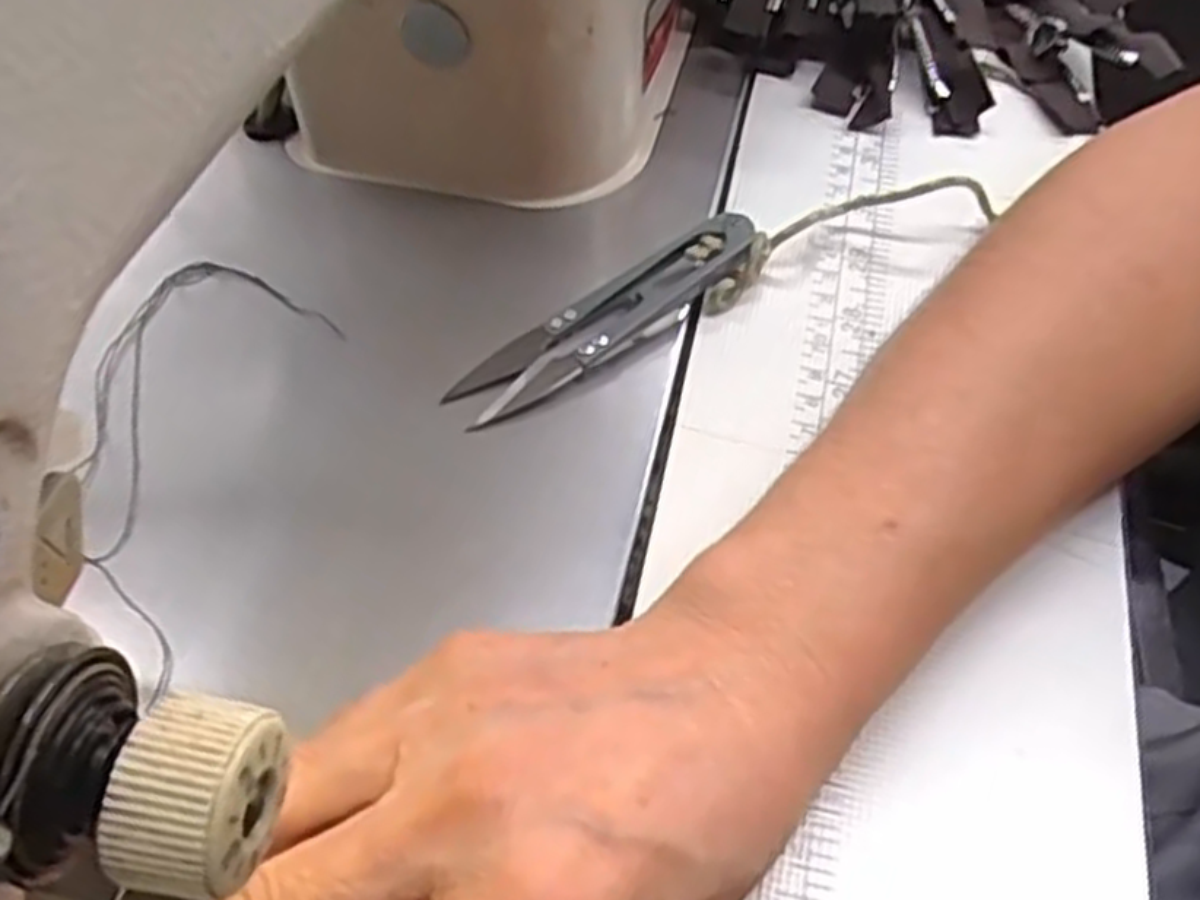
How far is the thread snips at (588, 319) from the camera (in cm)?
30.6
